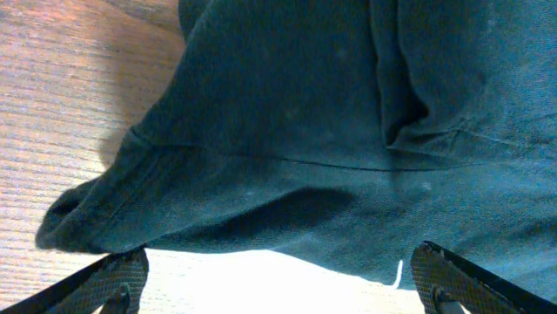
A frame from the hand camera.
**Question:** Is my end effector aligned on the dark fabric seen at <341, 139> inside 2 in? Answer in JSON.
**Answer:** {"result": true}

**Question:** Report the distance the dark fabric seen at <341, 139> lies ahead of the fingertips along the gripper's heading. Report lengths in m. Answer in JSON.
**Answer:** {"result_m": 0.033}

